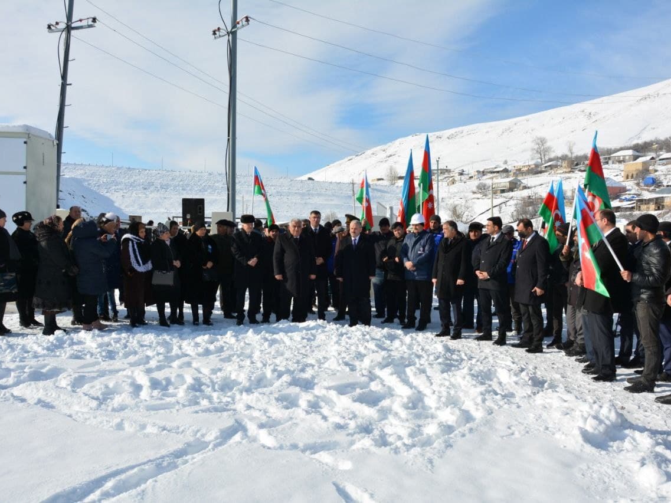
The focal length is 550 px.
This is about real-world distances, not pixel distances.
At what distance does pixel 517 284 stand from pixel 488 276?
0.48m

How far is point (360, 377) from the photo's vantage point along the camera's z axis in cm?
573

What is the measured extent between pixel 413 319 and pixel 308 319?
208 cm

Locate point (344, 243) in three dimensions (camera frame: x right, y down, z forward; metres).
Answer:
(0.16, -0.14, 9.78)

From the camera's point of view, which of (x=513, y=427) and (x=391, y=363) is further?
(x=391, y=363)

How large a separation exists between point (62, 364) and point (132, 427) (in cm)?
234

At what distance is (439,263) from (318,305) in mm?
2455

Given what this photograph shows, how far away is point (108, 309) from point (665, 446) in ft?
28.9

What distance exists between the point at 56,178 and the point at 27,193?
50.5 inches

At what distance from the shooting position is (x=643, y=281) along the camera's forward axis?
5937 mm

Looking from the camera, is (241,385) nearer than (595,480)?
No

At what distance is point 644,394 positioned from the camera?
5.89 meters

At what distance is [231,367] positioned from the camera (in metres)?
6.08

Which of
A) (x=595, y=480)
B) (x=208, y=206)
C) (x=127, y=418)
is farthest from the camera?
(x=208, y=206)

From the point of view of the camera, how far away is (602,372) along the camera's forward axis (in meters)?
6.44

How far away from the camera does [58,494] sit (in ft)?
10.8

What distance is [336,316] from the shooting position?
10.5 meters

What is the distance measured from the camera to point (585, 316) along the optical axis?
6.71m

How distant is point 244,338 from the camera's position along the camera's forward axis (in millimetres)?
7659

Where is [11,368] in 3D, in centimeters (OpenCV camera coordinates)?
(-347, 125, 589)

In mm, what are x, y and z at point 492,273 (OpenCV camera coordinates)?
(2410, 335, 8379)

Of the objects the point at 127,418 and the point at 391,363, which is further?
the point at 391,363

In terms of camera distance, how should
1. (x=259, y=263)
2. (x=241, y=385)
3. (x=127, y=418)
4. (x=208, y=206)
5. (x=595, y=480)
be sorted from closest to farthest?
1. (x=595, y=480)
2. (x=127, y=418)
3. (x=241, y=385)
4. (x=259, y=263)
5. (x=208, y=206)
